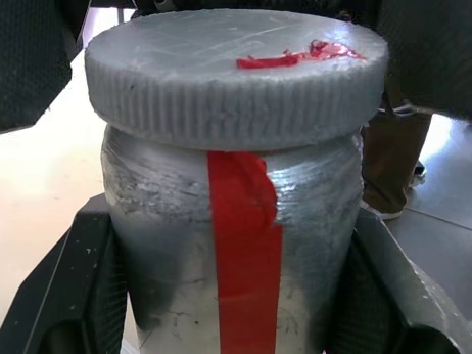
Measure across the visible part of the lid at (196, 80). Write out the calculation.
Real size ≈ 4.4 cm
Edges: (87, 80), (382, 80)
Size in the image = 382 − 87 = 295 px
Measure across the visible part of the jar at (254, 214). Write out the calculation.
Real size ≈ 4.1 cm
Edges: (111, 214), (356, 214)
Size in the image = 356 − 111 = 245 px
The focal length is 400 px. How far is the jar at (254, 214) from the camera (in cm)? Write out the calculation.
Depth = focal length × real size / size in the image = 400 × 4.1 / 245 = 6.7 cm
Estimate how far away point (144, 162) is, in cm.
6.1
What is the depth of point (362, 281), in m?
0.07
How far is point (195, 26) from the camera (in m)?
0.07
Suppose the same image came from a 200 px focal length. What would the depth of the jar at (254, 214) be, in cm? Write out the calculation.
Depth = focal length × real size / size in the image = 200 × 4.1 / 245 = 3.3 cm
